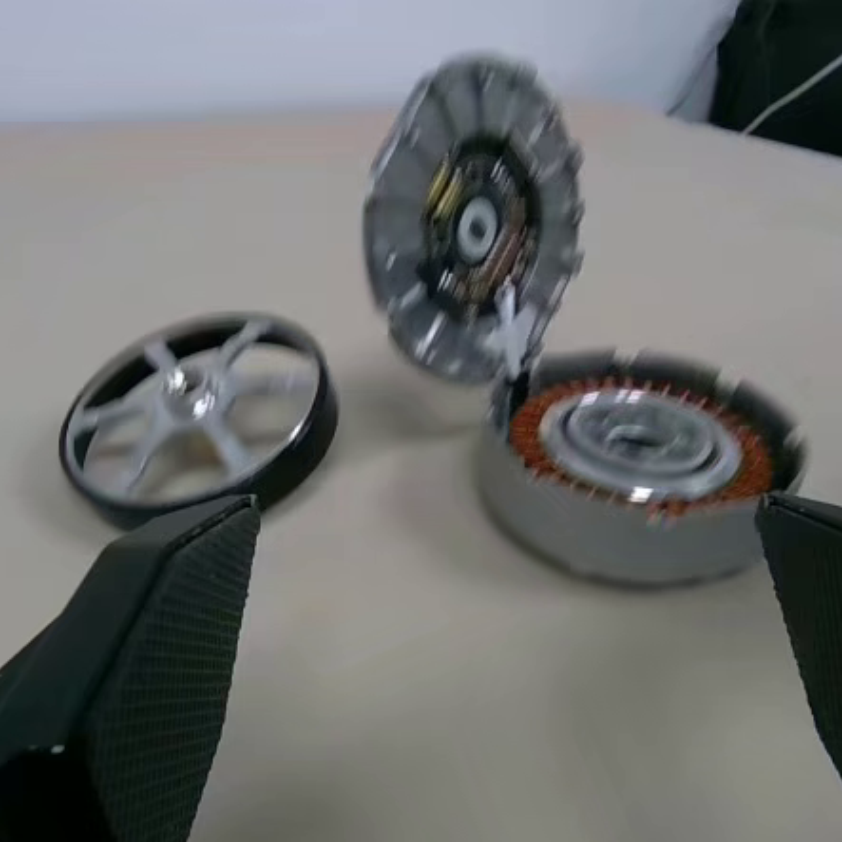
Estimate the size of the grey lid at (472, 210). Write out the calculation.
Physical size ≈ 9.5 cm
Edges: (472, 56), (472, 382)
Size in pixels = 382 - 56 = 326 px
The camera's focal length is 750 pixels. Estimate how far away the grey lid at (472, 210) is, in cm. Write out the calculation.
Depth = focal length × physical size / size in pixels = 750 × 9.5 / 326 = 21.9 cm
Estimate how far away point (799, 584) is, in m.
0.09
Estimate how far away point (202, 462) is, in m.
0.23
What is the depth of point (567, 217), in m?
0.25
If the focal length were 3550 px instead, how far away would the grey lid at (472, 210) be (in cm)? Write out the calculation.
Depth = focal length × physical size / size in pixels = 3550 × 9.5 / 326 = 103.5 cm
